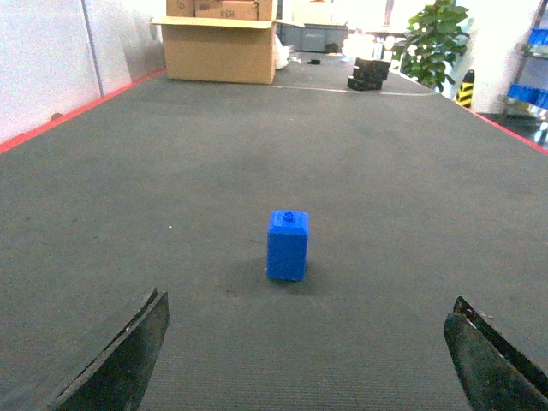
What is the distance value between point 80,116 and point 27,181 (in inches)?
16.73

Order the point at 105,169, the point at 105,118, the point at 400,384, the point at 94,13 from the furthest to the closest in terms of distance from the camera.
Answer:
the point at 94,13 → the point at 105,118 → the point at 105,169 → the point at 400,384

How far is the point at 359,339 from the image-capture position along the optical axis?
34.0 centimetres

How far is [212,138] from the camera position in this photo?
2.756 ft

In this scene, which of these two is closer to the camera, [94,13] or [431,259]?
[431,259]

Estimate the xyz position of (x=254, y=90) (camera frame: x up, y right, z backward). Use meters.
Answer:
(0.489, -0.104, -1.352)

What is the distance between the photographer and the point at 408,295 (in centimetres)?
39.5

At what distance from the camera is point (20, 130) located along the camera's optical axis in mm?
816

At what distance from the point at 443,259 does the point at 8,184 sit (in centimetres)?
70.9

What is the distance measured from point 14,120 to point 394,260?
0.886 m

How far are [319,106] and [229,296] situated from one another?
937mm

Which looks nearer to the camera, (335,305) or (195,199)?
(335,305)

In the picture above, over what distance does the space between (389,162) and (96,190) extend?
589mm

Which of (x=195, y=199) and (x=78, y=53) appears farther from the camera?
(x=78, y=53)

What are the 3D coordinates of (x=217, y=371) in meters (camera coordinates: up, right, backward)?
(-0.139, -0.056, -0.304)

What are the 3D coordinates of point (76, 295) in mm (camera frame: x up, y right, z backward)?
(-88, -222, -372)

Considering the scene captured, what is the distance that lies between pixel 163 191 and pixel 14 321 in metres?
0.297

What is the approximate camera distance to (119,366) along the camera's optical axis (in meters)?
0.076

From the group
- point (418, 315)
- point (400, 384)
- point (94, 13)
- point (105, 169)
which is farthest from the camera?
point (94, 13)

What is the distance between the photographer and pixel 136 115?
989 mm

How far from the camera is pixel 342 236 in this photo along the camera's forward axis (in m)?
0.491

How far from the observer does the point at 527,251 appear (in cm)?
48.5

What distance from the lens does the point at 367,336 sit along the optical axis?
1.126 ft
